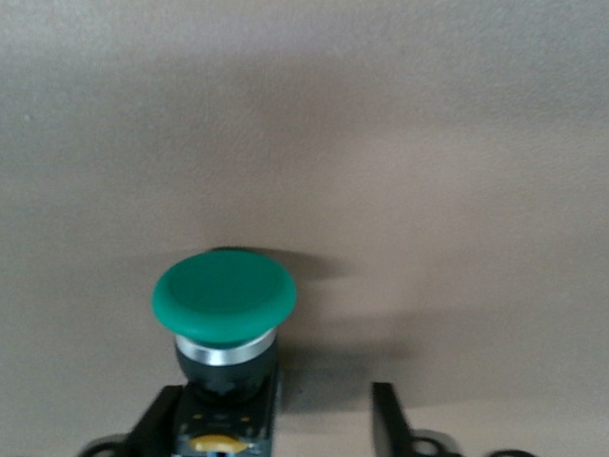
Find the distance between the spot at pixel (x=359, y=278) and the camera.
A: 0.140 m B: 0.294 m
A
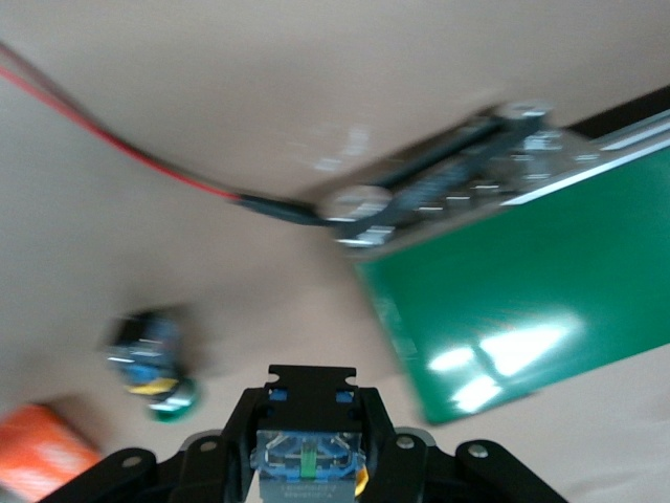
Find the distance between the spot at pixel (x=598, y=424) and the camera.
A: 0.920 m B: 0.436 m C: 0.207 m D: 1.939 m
B
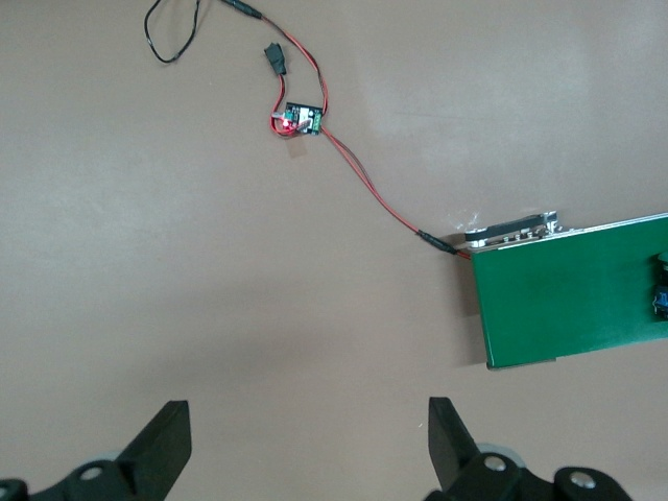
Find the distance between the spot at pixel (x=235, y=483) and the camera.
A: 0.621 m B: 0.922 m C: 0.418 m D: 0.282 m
A
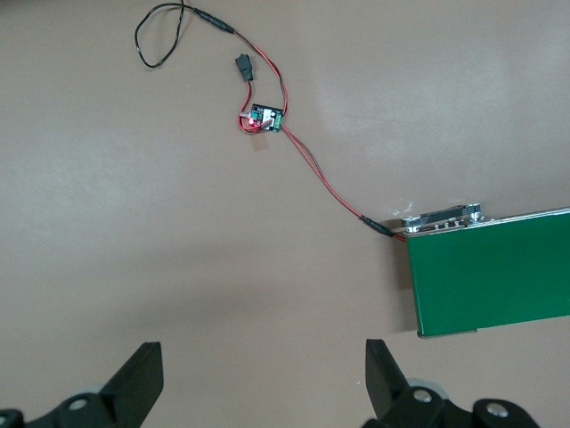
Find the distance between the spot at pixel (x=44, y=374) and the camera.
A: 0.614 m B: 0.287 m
A
